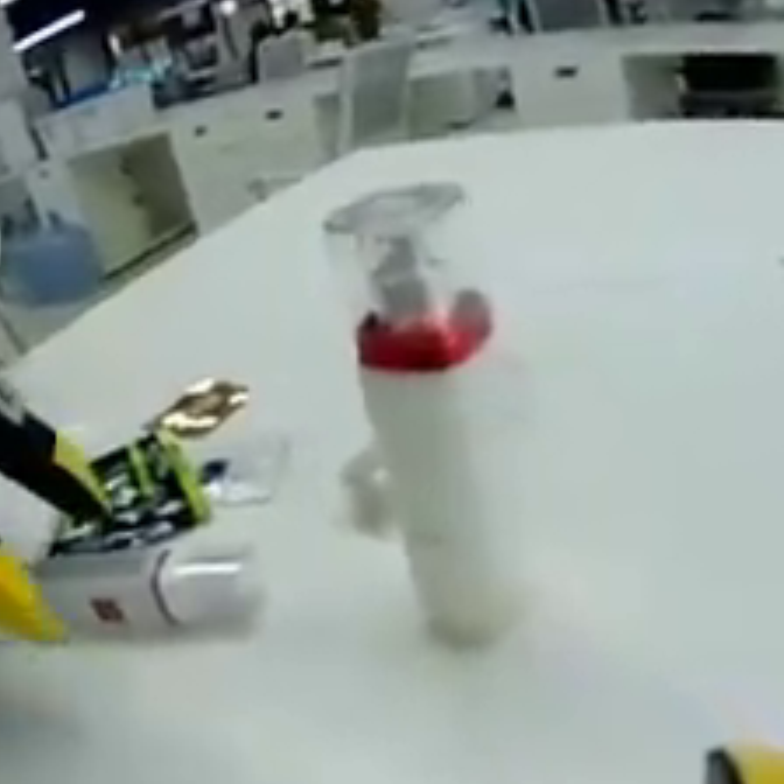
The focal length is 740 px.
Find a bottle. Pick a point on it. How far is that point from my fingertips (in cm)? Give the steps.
Where the fingertips would meet: pixel (363, 741), depth ≈ 12.8 cm
Bottle: pixel (421, 306), depth ≈ 21.6 cm
Forward = object depth − fingertip depth = 21.6 − 12.8 = 8.8 cm
Right of the fingertips ≈ 2.5 cm
Down from the fingertips ≈ -9.6 cm
Straight-line distance = √(forward² + right² + down²) = √(8.8² + 2.5² + (-9.6)²) = 13.3 cm
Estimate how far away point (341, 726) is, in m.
0.257
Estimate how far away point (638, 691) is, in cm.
22.9
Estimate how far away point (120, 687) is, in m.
0.305
